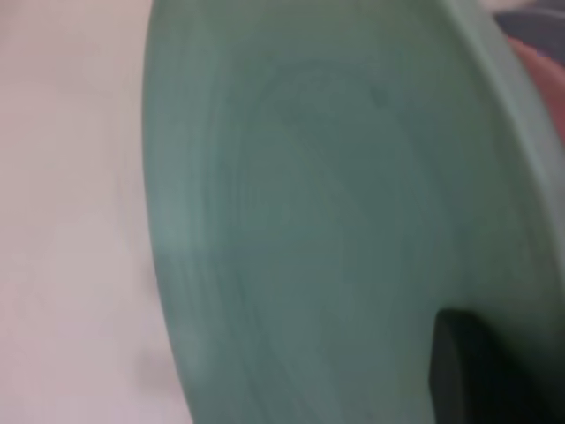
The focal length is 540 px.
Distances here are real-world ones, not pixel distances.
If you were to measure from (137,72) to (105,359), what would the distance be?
0.196 meters

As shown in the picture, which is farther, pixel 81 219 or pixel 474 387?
pixel 81 219

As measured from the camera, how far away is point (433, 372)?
127 mm

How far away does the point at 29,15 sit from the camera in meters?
0.363

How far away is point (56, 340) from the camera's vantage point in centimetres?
34.7

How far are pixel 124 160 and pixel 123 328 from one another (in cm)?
11.3

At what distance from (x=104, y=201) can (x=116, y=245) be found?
3.0 centimetres

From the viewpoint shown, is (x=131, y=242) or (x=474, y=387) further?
(x=131, y=242)

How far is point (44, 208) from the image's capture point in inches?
13.88

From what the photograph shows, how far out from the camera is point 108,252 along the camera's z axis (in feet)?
1.179

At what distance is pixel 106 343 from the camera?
0.354 meters

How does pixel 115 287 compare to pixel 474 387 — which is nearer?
pixel 474 387

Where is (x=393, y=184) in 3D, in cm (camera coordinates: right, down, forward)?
(3.3, -0.9, 15.4)

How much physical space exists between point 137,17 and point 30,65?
79 mm

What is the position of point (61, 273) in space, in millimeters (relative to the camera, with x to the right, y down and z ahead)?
(-140, 37, 351)

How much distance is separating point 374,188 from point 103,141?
0.834 feet

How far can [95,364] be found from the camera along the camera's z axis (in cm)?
35.1

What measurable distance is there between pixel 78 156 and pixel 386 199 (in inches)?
10.36

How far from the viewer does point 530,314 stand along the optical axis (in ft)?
0.369

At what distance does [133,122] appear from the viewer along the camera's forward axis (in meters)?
0.372

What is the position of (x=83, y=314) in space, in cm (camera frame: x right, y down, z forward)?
(-12.6, 6.4, 35.2)
